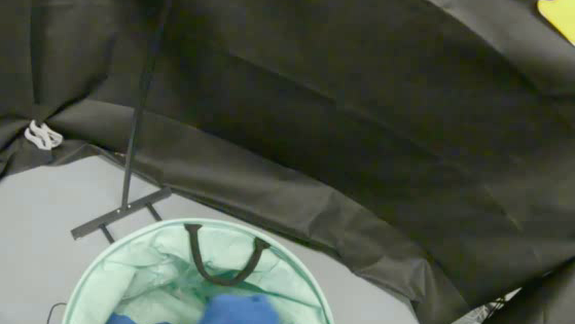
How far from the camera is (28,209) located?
657 millimetres

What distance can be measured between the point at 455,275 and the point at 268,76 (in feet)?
2.882

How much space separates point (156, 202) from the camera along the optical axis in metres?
0.856

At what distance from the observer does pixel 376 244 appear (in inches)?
37.98

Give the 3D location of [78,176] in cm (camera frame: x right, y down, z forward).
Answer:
(-58.8, 1.7, 80.6)

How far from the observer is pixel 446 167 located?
2.426ft

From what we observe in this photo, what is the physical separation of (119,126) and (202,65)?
0.329 m

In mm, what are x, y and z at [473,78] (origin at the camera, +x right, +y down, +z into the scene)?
(373, -213, 573)

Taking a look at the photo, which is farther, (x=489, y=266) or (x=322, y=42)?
(x=489, y=266)

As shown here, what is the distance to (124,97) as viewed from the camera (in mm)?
813

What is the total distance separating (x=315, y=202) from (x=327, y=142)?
0.715 feet

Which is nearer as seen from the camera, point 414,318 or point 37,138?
point 37,138

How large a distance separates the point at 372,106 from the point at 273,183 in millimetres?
363

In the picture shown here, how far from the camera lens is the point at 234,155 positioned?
882 millimetres

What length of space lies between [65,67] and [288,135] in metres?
0.603

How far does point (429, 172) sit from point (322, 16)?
47.1 centimetres

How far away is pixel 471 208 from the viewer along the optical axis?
793mm

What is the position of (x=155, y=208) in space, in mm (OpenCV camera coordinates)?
(-359, 134, 839)

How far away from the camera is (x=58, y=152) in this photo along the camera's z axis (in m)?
0.800

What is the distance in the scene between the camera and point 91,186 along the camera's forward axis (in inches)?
31.45
